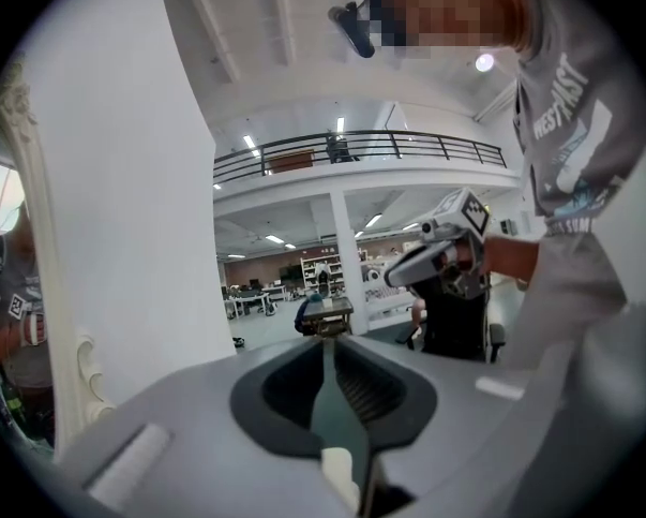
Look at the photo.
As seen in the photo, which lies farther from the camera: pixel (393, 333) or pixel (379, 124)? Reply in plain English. Of pixel (393, 333) and pixel (379, 124), the one with the larger depth is pixel (379, 124).
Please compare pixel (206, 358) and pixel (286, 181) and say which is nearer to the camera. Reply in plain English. In the comparison between pixel (206, 358) and pixel (286, 181), the closer to the camera is pixel (206, 358).
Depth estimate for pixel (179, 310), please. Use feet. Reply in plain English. The distance between the lens and pixel (179, 310) is 1.4 feet.
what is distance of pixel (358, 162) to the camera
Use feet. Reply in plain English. The estimated depth of pixel (358, 162) from the camera is 8.9 feet.
